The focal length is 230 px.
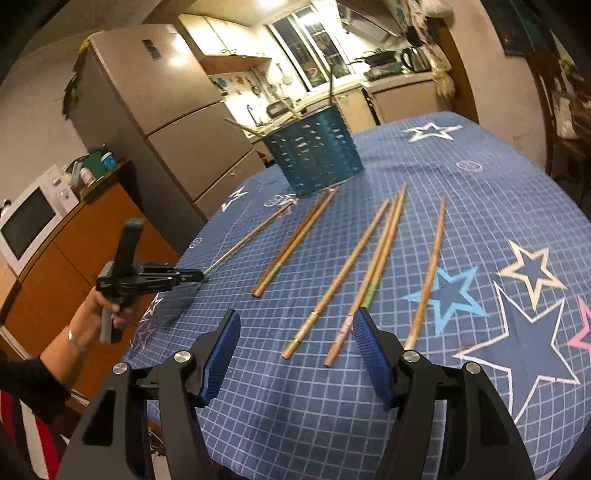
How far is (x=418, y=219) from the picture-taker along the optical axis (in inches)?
9.24

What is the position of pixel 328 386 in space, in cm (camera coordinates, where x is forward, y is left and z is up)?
(15.4, -2.6, -10.5)

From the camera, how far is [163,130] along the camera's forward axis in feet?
2.313

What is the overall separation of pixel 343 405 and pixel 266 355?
9.5 cm

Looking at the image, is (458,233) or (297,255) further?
(297,255)

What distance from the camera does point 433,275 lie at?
17.2 centimetres

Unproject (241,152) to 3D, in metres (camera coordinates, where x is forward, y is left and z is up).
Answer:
(1.093, 0.282, 0.523)

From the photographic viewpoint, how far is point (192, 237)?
1003 millimetres

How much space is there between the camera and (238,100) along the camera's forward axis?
216.9 centimetres

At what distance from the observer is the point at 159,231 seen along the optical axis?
41.88 inches

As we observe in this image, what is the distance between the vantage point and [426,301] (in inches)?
6.30

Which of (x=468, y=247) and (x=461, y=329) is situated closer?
(x=461, y=329)

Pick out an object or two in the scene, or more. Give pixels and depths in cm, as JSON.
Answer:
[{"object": "blue star-and-grid tablecloth", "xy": [480, 236], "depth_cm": 17.0}]

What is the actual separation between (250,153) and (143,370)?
1258 millimetres

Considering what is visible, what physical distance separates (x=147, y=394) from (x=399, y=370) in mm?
97

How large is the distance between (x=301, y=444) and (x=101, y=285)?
0.315 meters

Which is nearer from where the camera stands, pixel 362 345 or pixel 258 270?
pixel 362 345

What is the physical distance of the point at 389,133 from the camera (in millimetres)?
488
